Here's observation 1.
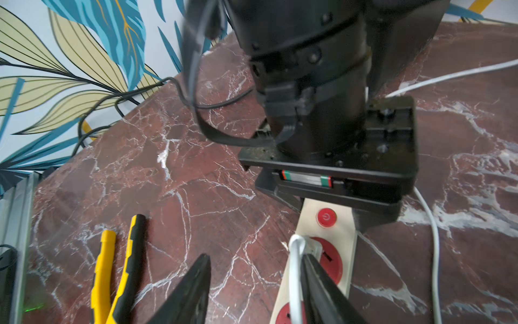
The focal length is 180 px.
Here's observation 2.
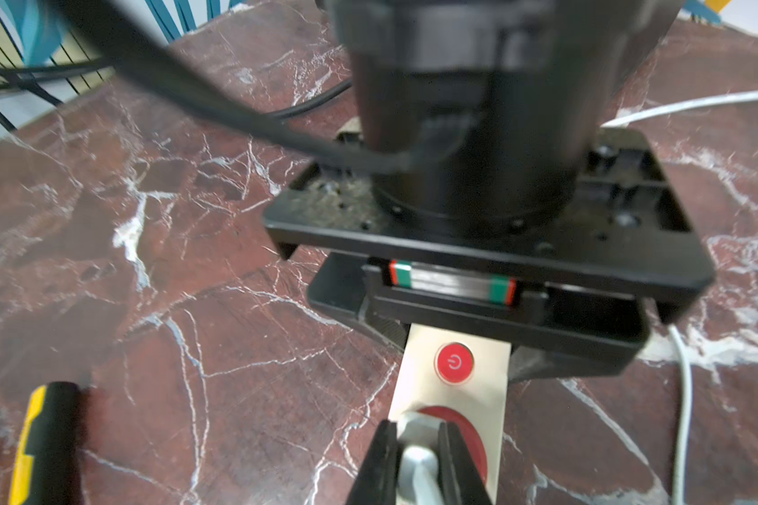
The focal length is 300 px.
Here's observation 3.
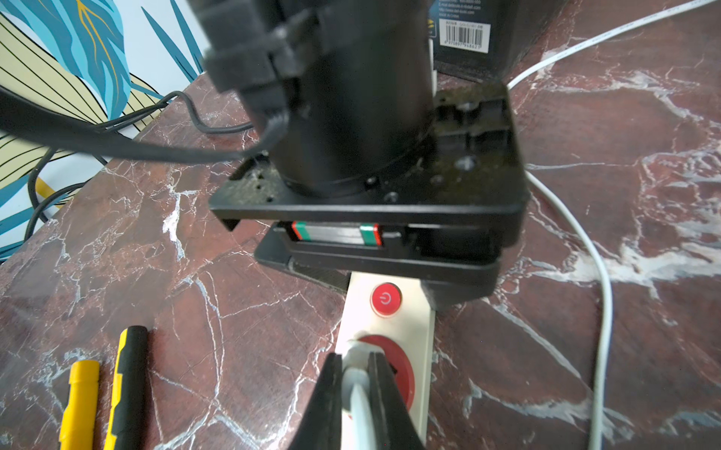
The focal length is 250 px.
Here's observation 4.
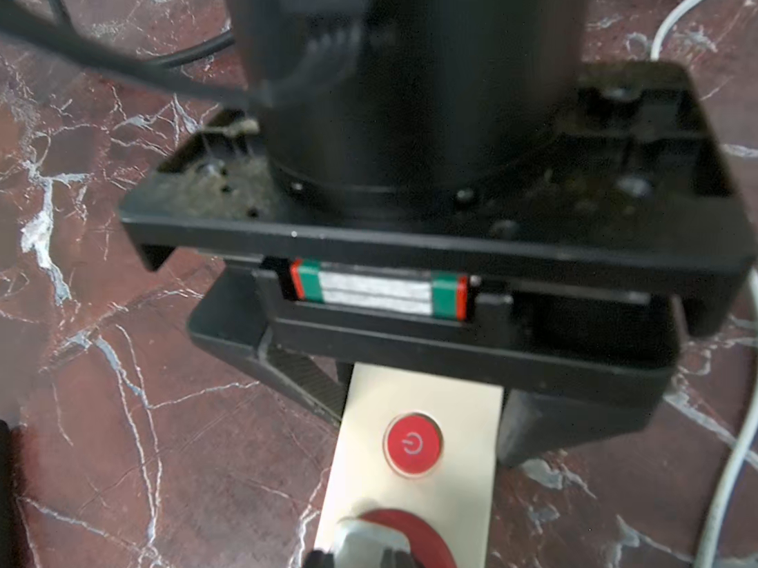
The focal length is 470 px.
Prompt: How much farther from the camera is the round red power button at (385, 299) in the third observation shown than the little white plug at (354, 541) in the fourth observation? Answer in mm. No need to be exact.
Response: 31 mm

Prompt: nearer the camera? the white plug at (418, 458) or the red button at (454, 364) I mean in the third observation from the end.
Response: The white plug

